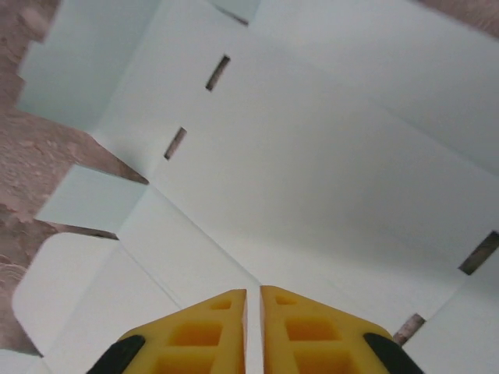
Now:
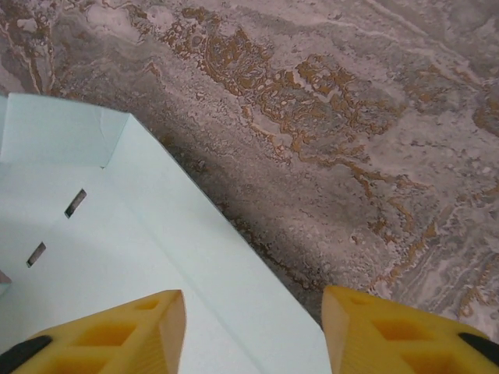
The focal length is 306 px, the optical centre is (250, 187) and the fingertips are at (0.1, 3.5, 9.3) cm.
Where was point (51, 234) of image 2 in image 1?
[191, 115]
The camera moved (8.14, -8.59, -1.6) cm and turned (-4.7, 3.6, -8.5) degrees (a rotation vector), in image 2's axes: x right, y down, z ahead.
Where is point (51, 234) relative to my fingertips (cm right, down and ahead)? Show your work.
Match in image 1: (191, 115)
Lens distortion: small
Corrected for the turn = (191, 115) rotated by (4.7, -3.6, 8.5) degrees = (183, 77)
Parallax in y = 77 - 234 = -157 px
Pixels from centre = 77 - 187 = -110 px
Depth = (focal length * move down - pixels from centre * move ahead) / parallax = (306 * (-8.59) - (-110) * (-1.6)) / (-157) = (-2628.54 - 176) / (-157) = -2804.54 / (-157) = 17.9 cm
Right of the camera ~ -11.8 cm
Down from the camera ~ 2.8 cm
From the fingertips = (right, down, depth) - fingertips = (-11.8, 2.8, 17.9) - (0.1, 3.5, 9.3) = (-11.9, -0.7, 8.6) cm
Between the fingers? no
